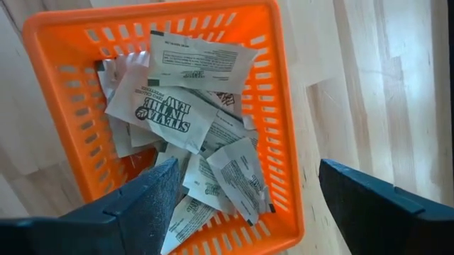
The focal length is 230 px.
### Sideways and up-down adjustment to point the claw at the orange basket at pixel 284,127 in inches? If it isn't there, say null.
right 0.9, up 0.3

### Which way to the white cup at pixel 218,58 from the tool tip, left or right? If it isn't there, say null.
null

